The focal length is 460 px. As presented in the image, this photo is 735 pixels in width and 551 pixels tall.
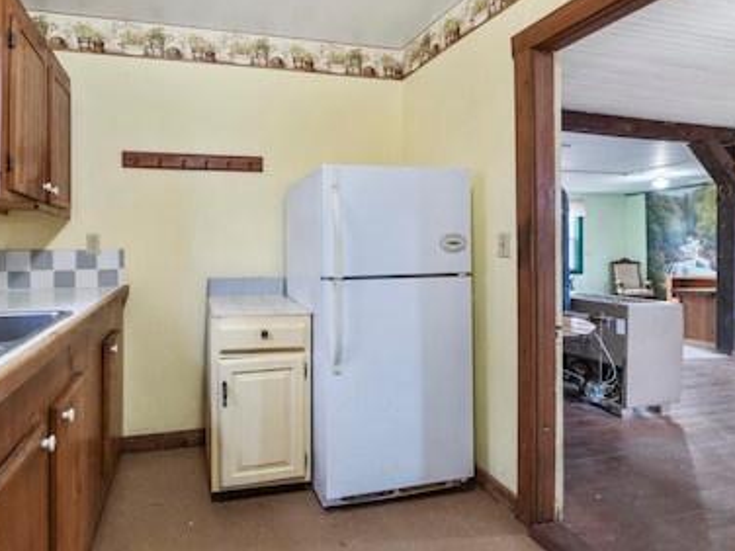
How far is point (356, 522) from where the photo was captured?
1973mm

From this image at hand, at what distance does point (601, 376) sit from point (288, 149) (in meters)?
2.73

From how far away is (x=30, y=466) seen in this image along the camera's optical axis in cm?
93

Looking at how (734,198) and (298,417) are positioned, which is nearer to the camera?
(298,417)

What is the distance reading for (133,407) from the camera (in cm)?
242

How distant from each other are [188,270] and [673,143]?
453cm

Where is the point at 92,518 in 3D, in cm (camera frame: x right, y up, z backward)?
(-101, -89, -159)

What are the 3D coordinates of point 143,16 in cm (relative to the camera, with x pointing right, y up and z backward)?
(-120, 138, -222)

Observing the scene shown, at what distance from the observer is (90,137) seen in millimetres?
2242

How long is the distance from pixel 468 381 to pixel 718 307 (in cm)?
452

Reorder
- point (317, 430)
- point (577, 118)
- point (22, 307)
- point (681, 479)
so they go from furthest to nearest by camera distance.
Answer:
point (577, 118) → point (681, 479) → point (317, 430) → point (22, 307)

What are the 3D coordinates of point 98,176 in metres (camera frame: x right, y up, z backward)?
(-1.47, 0.54, -2.27)

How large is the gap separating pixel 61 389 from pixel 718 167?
5.40 m

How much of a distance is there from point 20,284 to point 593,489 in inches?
117

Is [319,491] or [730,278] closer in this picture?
[319,491]

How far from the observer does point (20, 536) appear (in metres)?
0.88

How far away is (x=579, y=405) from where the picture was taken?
3.72 metres

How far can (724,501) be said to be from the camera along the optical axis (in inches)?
94.6

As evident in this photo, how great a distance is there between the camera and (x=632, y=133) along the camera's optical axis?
13.0 feet

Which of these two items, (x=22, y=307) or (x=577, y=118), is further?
(x=577, y=118)

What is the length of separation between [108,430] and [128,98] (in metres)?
1.70

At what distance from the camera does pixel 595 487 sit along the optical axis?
2439mm

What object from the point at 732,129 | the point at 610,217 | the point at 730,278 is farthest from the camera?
the point at 610,217
